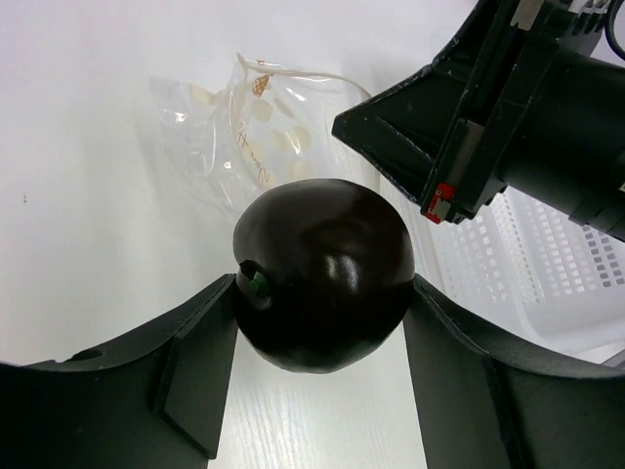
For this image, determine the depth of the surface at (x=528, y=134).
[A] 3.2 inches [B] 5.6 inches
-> B
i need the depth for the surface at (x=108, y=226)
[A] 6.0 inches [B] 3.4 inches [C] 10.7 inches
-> C
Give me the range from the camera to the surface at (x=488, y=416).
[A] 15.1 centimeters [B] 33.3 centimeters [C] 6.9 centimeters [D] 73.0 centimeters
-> C
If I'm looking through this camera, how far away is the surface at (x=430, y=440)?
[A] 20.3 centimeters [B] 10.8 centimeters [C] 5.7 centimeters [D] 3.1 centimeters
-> B
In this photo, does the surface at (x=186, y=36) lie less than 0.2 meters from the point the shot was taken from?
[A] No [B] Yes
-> A
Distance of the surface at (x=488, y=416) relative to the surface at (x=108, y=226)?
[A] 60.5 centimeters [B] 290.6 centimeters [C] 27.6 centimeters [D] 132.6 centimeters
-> C
